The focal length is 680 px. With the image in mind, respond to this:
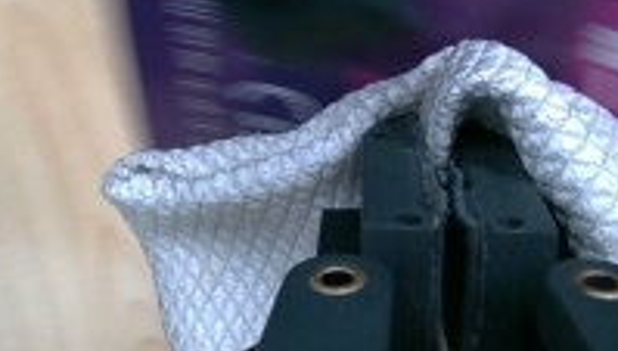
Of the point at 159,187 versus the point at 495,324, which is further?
the point at 159,187

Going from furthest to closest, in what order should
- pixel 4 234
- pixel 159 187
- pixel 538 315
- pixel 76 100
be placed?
pixel 76 100, pixel 4 234, pixel 159 187, pixel 538 315

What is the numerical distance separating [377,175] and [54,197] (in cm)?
20.5

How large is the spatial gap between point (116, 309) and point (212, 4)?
159mm

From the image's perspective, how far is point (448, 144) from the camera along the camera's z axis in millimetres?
90

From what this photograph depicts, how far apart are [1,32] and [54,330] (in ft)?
0.471

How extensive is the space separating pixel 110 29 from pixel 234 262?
22.5 centimetres

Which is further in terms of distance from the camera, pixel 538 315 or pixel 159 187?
pixel 159 187

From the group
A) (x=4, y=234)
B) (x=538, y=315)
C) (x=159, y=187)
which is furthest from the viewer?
(x=4, y=234)

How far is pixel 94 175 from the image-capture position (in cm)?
26.7

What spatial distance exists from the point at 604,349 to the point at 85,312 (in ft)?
0.687

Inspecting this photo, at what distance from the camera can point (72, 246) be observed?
0.251 m

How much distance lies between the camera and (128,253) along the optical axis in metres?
0.249

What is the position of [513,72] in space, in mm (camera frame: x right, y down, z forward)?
(26, -13, 82)

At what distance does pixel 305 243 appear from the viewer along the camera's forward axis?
0.109 meters

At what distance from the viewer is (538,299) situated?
7.2cm

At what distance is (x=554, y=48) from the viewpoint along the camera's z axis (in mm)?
84

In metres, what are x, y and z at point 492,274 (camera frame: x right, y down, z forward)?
(0.020, 0.011, 0.071)

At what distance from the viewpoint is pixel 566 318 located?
0.062m

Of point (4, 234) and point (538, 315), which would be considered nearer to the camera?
point (538, 315)

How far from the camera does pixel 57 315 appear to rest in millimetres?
237

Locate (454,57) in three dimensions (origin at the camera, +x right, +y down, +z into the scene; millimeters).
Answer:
(19, -15, 85)
